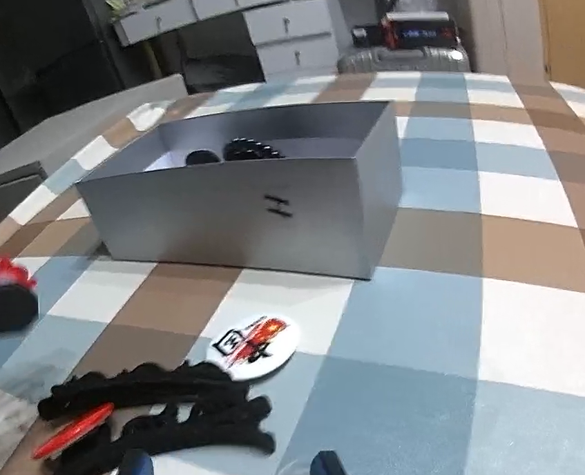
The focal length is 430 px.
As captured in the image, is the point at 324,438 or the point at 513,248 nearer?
the point at 324,438

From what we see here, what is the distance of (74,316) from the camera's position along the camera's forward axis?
0.234 meters

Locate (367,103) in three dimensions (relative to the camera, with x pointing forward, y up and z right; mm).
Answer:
(251, 84, 46)

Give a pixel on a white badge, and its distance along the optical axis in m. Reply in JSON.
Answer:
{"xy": [255, 342], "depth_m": 0.176}

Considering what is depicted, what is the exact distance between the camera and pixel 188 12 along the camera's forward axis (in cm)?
163.2

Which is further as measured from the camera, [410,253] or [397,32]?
[397,32]

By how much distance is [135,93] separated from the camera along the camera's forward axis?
0.683 meters

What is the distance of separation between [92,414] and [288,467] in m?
0.076

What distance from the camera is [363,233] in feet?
0.634

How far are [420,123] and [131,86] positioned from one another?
1913mm

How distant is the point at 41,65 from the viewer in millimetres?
1893

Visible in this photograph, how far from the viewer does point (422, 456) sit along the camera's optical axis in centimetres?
12.5

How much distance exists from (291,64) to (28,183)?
4.699 ft

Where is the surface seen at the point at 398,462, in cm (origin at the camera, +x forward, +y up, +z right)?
(12.5, -7.2, 3.8)

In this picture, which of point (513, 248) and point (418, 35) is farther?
point (418, 35)

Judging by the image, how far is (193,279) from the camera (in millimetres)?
237

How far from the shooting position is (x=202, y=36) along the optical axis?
208.6cm

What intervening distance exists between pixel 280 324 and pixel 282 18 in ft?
5.601
